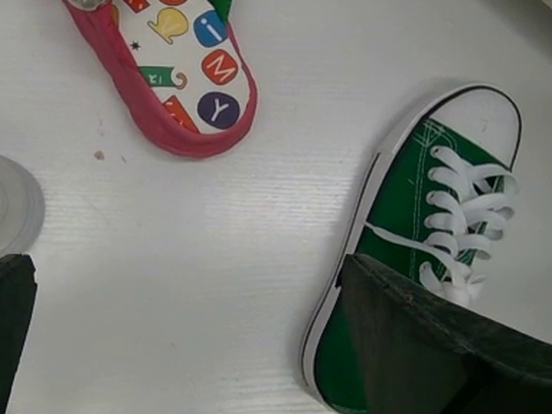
(1) Please report the distance between the lens and the spot at (533,169). A rough figure will do.
Solution: Somewhere near 48 cm.
(2) Checking: how far is the spot at (144,0) from the insole at (201,87)? A rough figure will do.
Solution: My estimate is 7 cm.
(3) Find the distance between the flip-flop at (176,65) and the camera. A rough figure will do.
Solution: I'd say 35 cm.
(4) Give me the depth of the insole at (201,87). A rough figure will do.
Solution: Around 36 cm.
(5) What's the camera depth reading for the spot at (58,117)? A rough figure will do.
Solution: Close to 36 cm.
